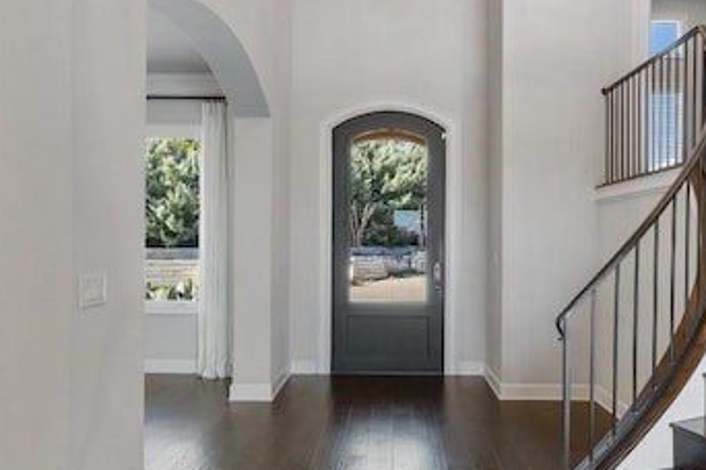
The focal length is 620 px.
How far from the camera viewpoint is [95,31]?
2180mm

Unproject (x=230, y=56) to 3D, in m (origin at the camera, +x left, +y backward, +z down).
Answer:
(0.80, -4.16, -1.17)

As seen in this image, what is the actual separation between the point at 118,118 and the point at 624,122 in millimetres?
3969

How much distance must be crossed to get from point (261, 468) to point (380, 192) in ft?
10.5

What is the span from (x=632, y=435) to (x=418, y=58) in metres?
4.44

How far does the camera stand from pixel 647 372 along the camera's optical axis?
4.04 meters

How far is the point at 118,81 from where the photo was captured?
2355 mm

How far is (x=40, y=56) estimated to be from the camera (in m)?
1.52

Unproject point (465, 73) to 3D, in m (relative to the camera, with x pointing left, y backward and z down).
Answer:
(-1.12, -6.07, -1.59)

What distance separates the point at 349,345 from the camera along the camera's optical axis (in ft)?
20.2

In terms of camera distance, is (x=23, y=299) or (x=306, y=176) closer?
(x=23, y=299)

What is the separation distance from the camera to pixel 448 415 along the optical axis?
469 centimetres

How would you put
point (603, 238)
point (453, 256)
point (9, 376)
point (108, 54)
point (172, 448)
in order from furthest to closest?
point (453, 256) → point (603, 238) → point (172, 448) → point (108, 54) → point (9, 376)

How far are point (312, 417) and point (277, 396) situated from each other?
0.70 metres

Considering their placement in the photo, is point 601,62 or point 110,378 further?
point 601,62

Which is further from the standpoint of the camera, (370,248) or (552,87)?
(370,248)

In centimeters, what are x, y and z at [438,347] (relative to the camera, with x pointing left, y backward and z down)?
(-86, -611, 112)

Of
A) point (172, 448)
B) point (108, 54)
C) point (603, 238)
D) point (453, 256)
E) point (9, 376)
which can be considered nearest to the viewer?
point (9, 376)

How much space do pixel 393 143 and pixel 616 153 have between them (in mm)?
2132

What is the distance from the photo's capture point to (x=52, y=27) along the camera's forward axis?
1561mm

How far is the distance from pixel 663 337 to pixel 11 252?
12.1ft

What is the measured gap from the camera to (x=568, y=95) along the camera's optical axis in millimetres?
5218

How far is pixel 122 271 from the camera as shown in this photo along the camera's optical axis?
2421 millimetres
